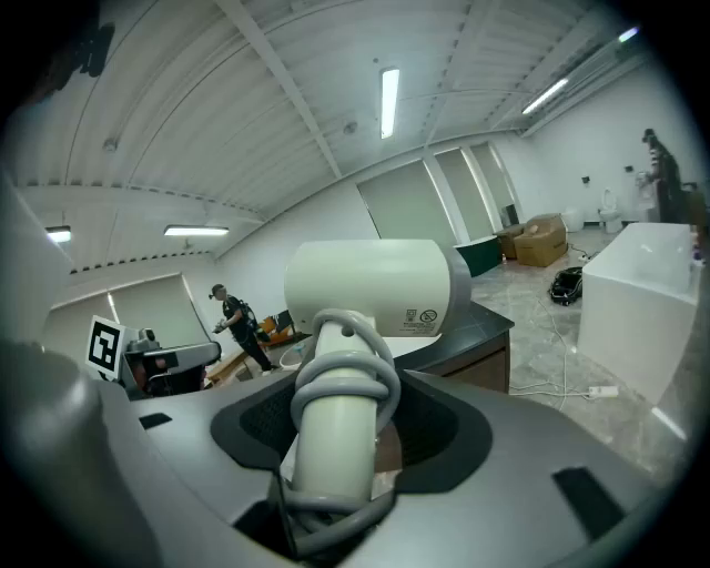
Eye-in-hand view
(1) Say whether the surface at <305, 170> is located less than 4.7 ft from the camera that shot this.
Solution: Nope
(2) Say whether the surface at <434, 211> is located less than 5 ft from the camera that shot this.
Solution: Nope
(3) Say whether the surface at <436, 240> is located less than 6 ft from the camera that shot this.
Solution: Nope
